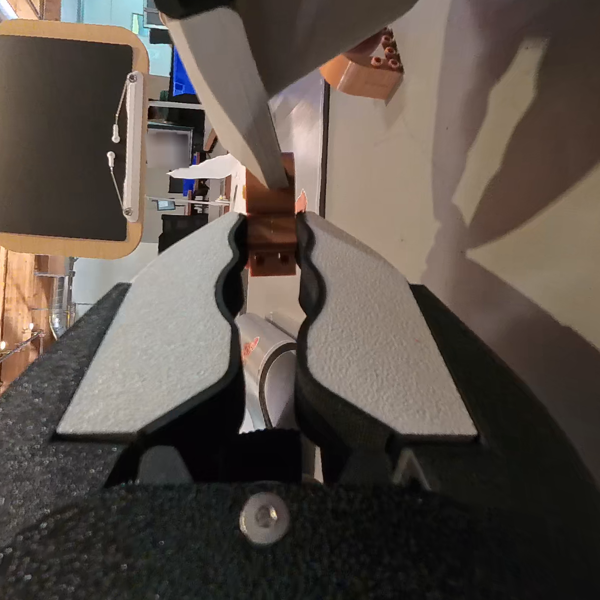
How far back from the lens is the spot at pixel <115, 109> in centimetres? Return JSON.
Answer:
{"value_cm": 52.8}
Checking: how far is the spot at pixel <231, 457> from my camera right now in centimetres? Return JSON.
Answer:
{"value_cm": 13.1}
Quick one: depth of the spot at pixel <485, 67> in centimetres? Return JSON.
Answer:
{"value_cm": 12.8}
how far apart the spot at pixel <485, 67> and the spot at pixel <0, 241>
Give it in centimetres. Return JSON.
Answer:
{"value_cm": 68.7}
